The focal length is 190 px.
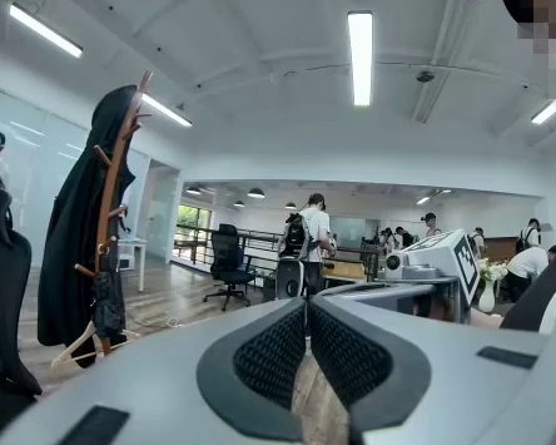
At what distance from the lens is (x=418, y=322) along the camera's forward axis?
5.8cm

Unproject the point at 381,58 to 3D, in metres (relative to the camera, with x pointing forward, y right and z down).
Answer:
(1.790, 1.354, -2.242)

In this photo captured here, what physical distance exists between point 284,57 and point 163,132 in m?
3.245

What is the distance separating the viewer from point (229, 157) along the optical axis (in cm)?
407.7

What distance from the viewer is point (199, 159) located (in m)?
4.437

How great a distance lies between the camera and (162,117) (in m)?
3.712

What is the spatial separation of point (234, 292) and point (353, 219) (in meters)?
3.050

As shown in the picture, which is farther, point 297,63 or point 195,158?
point 195,158

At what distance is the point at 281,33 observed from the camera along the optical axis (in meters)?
1.922

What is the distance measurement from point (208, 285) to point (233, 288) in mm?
884

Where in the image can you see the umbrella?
[107, 307]

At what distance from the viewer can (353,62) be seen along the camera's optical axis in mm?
1361

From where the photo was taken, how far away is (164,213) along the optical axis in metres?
4.742

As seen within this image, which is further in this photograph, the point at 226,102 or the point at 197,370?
the point at 226,102

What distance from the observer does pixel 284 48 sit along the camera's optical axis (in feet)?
7.124

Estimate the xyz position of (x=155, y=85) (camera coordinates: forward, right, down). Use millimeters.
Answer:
(2882, -2472, -2575)

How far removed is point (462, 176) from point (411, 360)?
4008 millimetres

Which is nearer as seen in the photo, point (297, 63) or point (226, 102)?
point (297, 63)
